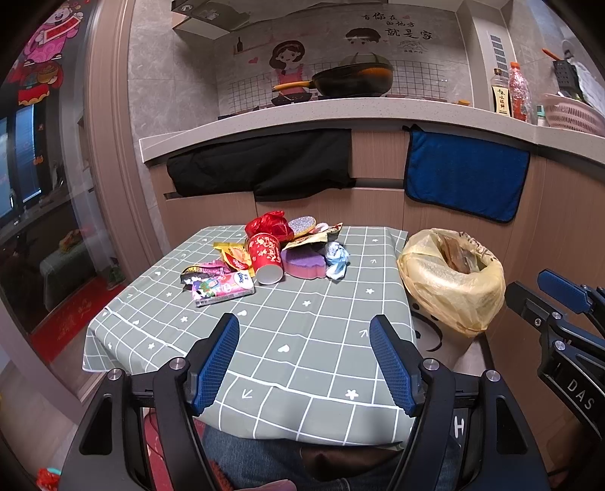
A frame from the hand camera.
Q: What is the direct line distance between the spot at pixel (191, 188) and the spot at pixel (373, 120) in centimetres? Round it.
A: 63
Q: Depth comparison between the spot at pixel (312, 62) and the spot at pixel (191, 188): which is farther?
A: spot at pixel (312, 62)
Q: Is the spot at pixel (401, 351) set back farther from the camera than the spot at pixel (368, 102)? Reply YES or NO.
A: NO
Q: How far does the camera sit from the spot at pixel (373, 120) in centimetres? Round it.
A: 49
Q: More than 32 cm between the camera and the spot at pixel (445, 154)? Reply YES or NO.
A: YES
Q: Please compute the straight-line distance between the spot at pixel (401, 351) and the spot at pixel (445, 154). Give it in centimetres. Round it.
A: 57
